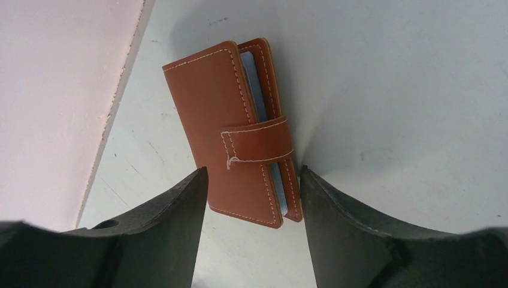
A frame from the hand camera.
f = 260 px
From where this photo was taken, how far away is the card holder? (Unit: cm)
approx. 13.6 cm
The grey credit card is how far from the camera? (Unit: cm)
approx. 12.5 cm
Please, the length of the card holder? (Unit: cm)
approx. 10.2 cm
